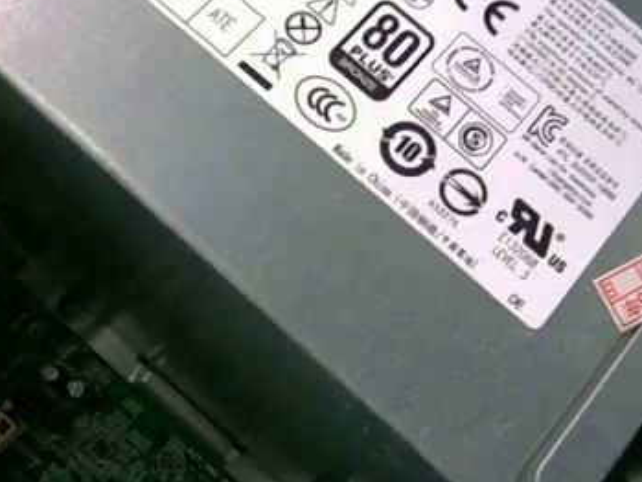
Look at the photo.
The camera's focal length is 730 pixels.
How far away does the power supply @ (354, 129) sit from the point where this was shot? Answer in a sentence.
Its depth is about 90 mm.
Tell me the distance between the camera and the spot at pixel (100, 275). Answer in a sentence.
That's 157 mm.
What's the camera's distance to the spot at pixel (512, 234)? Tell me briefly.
Estimated at 90 mm.
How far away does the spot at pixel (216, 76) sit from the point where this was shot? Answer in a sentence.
Its depth is about 88 mm.
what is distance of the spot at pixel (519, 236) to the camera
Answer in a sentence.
The depth is 90 mm.
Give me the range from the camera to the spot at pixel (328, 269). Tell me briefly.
84 mm.
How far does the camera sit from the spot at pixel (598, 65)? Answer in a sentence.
I'd estimate 100 mm.
